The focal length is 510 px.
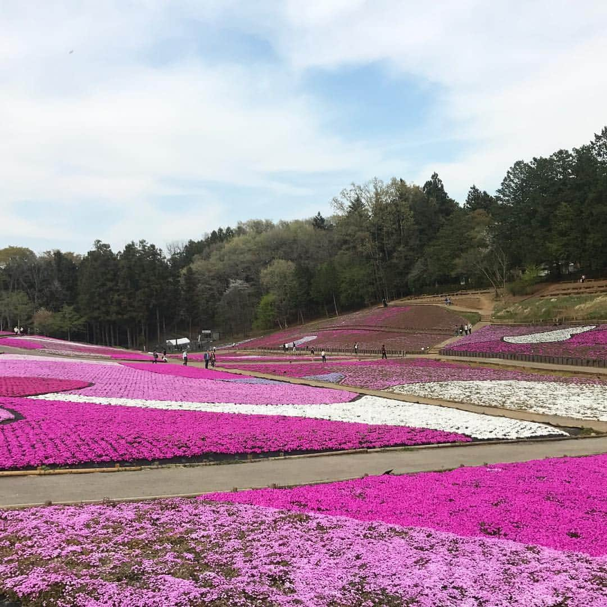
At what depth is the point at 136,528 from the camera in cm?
819

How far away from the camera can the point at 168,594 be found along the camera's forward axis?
6031mm

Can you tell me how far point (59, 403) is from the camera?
2045 cm

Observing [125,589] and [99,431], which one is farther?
[99,431]

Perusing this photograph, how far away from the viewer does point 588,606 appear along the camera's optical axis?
596 centimetres

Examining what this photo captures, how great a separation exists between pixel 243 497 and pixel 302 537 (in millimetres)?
2576

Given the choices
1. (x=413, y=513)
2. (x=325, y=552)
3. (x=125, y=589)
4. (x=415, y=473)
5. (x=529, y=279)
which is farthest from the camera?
(x=529, y=279)

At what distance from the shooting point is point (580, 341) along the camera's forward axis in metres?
39.4

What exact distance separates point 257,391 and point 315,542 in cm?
1865

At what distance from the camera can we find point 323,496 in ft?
33.1

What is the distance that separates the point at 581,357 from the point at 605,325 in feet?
26.9

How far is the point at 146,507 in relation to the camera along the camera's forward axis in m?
9.34

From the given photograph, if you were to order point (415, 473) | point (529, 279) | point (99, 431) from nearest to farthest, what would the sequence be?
point (415, 473), point (99, 431), point (529, 279)

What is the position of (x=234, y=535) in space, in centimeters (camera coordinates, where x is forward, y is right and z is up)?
(791, -107, -360)

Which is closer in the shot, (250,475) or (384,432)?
(250,475)

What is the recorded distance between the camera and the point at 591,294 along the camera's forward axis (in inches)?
2144

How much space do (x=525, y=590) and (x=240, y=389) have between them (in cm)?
2127

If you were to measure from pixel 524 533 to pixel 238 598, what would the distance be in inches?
190

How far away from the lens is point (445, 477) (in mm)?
11609

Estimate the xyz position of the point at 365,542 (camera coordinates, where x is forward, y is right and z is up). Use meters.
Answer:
(7.68, 0.94, -3.59)

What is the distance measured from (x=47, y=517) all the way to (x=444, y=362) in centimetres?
3486

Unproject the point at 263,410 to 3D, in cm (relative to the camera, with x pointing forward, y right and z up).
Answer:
(2084, -162, -435)
